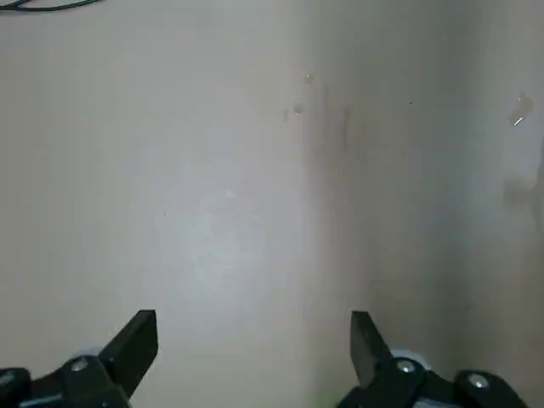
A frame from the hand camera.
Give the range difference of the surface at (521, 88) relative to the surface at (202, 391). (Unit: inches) -3.5 inches
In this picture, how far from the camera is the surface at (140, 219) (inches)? 22.9 inches
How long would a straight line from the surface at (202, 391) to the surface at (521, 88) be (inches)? 30.5 inches
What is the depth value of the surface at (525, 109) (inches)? 21.3 inches
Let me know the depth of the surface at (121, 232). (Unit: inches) 23.0 inches
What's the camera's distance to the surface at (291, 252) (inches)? 23.0 inches
